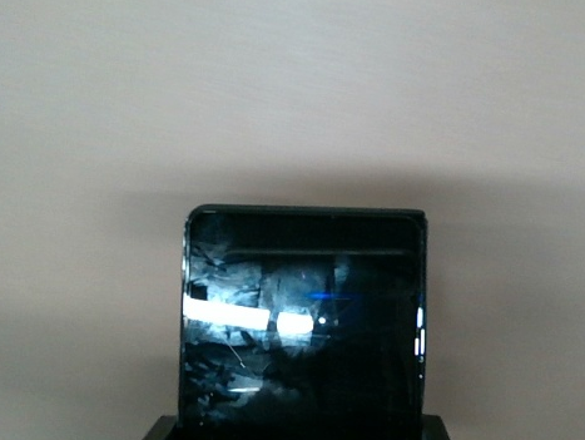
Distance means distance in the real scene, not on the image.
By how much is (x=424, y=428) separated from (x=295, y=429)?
0.125ft

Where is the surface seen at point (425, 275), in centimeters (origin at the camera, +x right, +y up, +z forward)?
(3.7, -1.5, 13.3)

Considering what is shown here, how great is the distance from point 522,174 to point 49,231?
189 millimetres

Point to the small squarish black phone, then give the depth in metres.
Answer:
[302, 335], 0.131 metres

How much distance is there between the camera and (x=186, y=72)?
186 mm

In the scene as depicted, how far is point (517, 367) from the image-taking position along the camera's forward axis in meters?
0.193

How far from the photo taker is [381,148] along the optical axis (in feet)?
0.602

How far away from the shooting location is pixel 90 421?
21.9 centimetres

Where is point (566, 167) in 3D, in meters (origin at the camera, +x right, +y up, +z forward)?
(0.104, 0.020, 0.177)

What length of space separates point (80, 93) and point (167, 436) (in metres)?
0.129

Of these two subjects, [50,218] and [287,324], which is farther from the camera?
[50,218]

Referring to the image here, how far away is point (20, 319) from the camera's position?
8.36 inches

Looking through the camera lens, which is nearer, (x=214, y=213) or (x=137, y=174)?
(x=214, y=213)

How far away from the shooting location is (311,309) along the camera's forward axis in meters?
0.132

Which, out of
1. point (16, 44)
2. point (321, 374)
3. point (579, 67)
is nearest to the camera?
point (321, 374)

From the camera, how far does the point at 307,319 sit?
13.2cm

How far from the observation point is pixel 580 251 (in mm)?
182

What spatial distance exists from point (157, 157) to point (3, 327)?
103 mm
